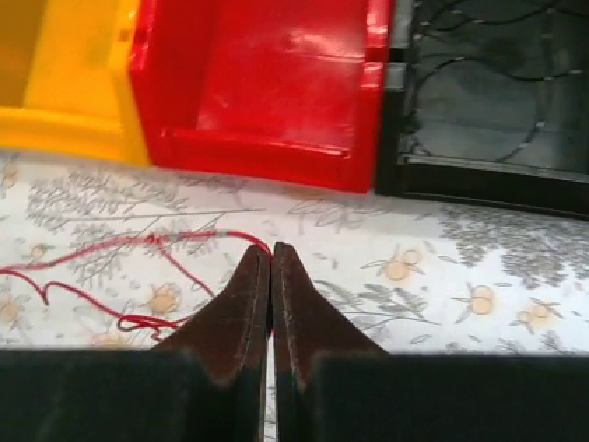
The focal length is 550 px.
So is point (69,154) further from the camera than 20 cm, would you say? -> Yes.
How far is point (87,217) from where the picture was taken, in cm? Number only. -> 33.9
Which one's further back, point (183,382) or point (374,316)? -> point (374,316)
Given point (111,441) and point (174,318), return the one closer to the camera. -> point (111,441)
